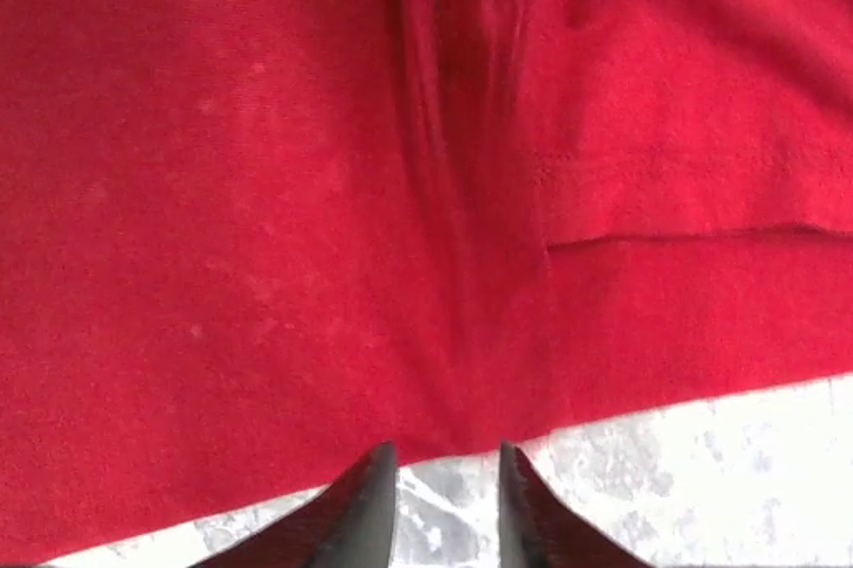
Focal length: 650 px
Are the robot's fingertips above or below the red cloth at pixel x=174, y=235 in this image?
below
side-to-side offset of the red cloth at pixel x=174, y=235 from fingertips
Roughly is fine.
70mm to the left
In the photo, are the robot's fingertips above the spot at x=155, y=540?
yes
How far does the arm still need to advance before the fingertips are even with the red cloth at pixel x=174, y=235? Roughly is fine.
51mm
